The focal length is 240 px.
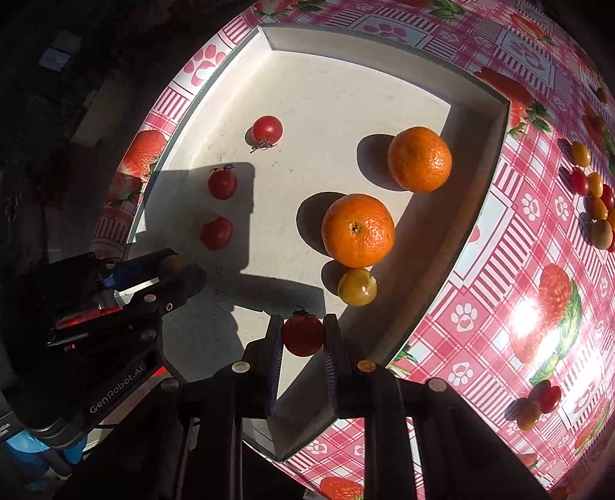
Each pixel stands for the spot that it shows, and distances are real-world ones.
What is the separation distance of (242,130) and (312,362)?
18.4 cm

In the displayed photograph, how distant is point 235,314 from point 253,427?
0.091 metres

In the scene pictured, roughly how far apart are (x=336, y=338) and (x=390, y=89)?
0.561 feet

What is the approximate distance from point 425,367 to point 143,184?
292 millimetres

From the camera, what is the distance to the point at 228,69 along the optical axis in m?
0.145

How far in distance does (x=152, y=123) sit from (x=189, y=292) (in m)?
0.167

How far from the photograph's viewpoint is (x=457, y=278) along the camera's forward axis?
0.125 metres

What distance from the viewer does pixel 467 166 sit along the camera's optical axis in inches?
4.64

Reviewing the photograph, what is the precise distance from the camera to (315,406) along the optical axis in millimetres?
150

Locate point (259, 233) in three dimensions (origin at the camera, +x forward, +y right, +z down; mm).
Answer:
(161, -29, -20)

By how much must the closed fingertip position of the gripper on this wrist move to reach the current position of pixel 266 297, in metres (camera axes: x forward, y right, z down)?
(0.031, -0.025, -0.012)

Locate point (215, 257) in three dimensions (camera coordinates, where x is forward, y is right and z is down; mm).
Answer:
(173, -66, -4)

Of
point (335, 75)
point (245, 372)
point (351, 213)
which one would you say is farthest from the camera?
point (335, 75)

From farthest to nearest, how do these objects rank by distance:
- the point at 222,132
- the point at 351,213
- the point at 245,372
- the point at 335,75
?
the point at 222,132, the point at 335,75, the point at 351,213, the point at 245,372

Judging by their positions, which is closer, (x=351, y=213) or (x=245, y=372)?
(x=245, y=372)

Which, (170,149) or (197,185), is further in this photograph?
(197,185)

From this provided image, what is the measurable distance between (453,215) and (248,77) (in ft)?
0.676

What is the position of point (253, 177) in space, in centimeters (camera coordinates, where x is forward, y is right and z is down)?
(16.3, -3.6, -6.2)

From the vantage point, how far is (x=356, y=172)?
14.1 centimetres

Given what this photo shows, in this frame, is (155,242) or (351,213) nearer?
(351,213)

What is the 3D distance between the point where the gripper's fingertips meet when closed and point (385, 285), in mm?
55

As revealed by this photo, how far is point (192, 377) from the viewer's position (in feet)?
0.533

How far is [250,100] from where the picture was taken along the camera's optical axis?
16.6 cm

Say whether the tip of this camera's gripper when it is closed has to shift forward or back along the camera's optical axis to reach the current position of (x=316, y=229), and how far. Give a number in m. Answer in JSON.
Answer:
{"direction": "forward", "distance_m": 0.020}

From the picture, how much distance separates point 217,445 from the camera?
41mm

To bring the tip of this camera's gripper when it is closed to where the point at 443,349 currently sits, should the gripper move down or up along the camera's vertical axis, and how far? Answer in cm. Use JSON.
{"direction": "down", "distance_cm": 2.0}

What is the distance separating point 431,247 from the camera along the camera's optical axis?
127 millimetres
